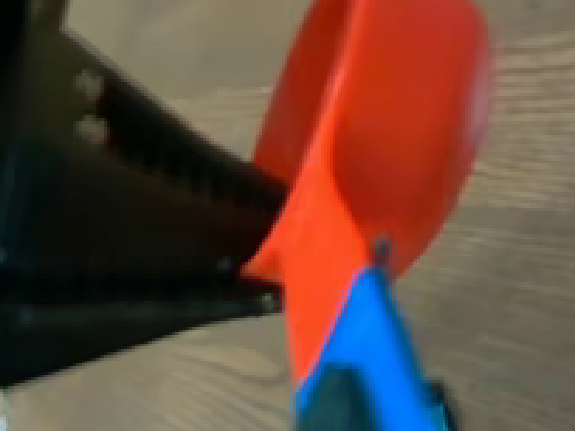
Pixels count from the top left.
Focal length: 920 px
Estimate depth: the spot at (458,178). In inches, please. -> 6.4 in
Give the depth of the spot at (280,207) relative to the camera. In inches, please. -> 7.3 in
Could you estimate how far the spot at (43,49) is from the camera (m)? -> 0.169 m
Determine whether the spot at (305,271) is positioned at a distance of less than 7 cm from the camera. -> nope
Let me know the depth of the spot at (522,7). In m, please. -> 0.415 m
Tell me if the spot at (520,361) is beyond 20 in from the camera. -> nope
